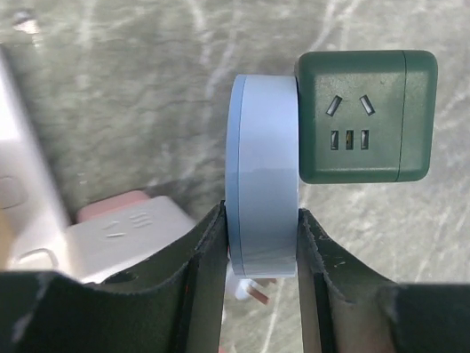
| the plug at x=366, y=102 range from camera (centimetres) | 13 |
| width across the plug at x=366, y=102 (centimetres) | 5 |
